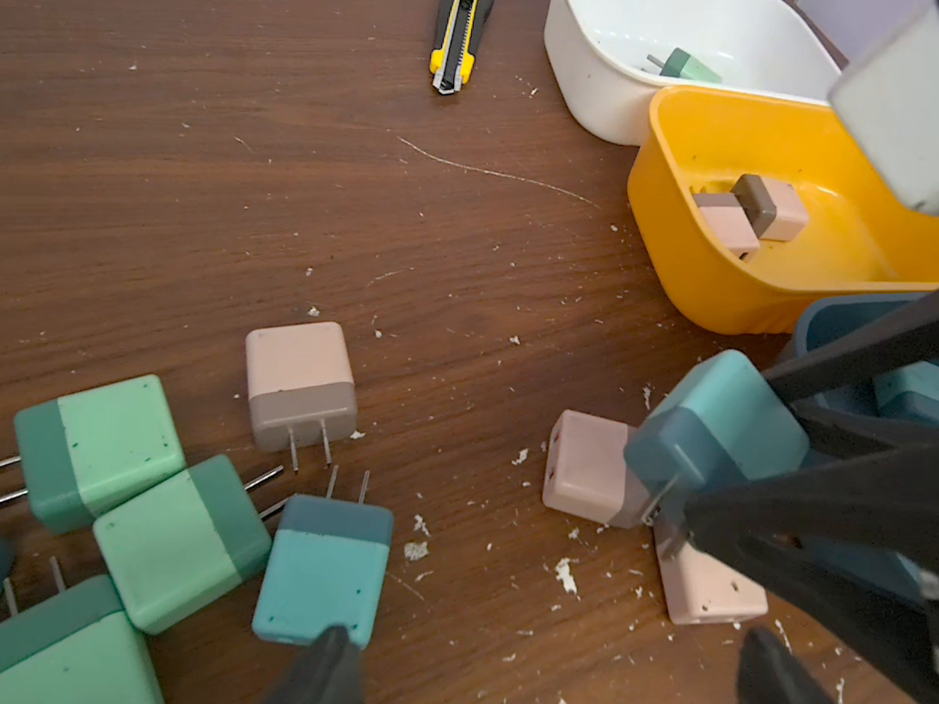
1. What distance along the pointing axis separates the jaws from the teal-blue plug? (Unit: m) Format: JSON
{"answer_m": 0.085}
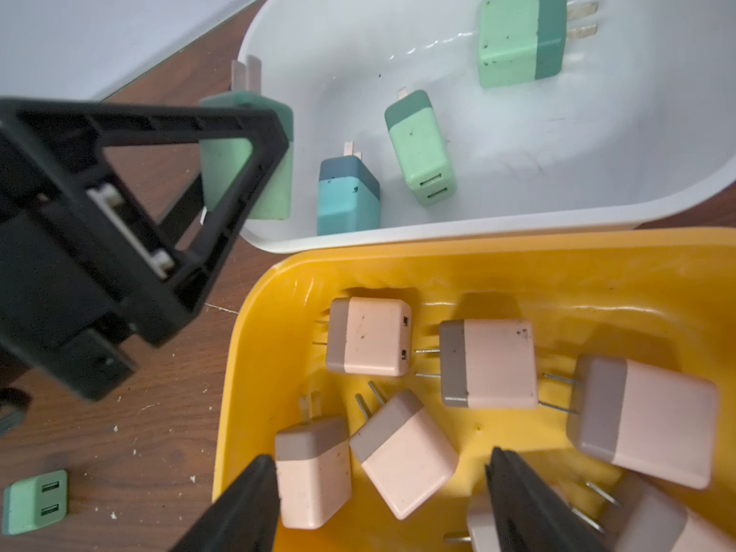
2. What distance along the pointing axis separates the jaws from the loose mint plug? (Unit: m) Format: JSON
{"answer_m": 0.113}
